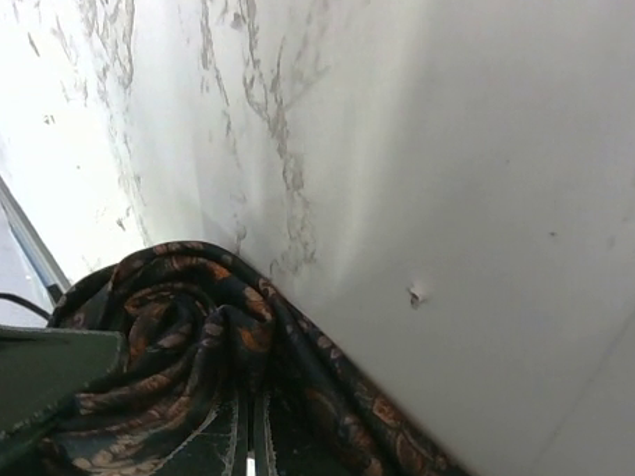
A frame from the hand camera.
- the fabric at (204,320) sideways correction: 0.5 in to the left
